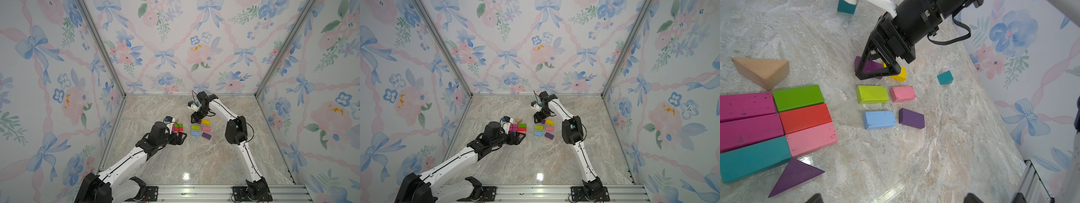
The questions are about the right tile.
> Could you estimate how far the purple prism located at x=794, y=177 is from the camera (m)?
About 0.168 meters
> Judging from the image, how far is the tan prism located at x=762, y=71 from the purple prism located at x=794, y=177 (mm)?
About 132 millimeters
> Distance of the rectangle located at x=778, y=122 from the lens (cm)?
About 19.0 centimeters
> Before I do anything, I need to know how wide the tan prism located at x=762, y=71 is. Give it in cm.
About 3.3 centimeters
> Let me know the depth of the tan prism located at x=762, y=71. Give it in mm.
About 188 millimeters
